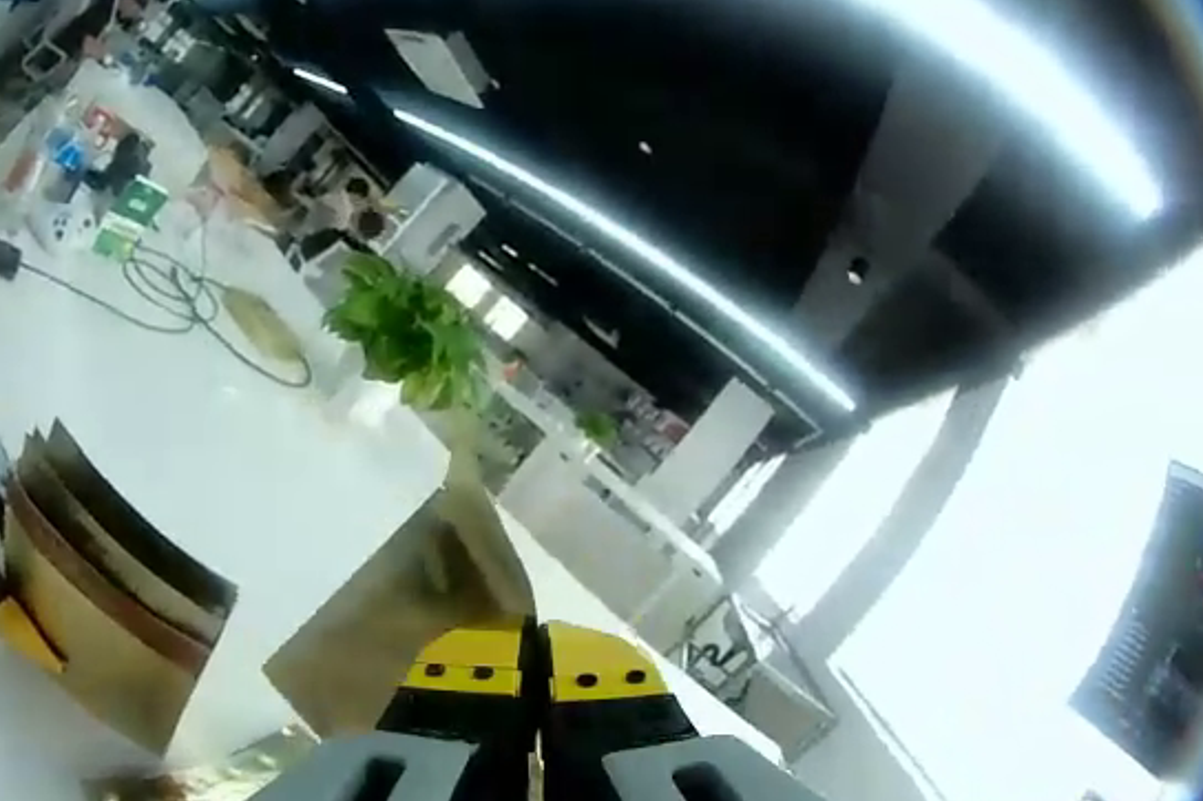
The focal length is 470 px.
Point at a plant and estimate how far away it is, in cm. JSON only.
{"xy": [403, 326], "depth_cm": 78.6}
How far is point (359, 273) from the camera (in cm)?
77.6
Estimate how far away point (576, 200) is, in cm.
412.5
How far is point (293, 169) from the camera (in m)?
4.794
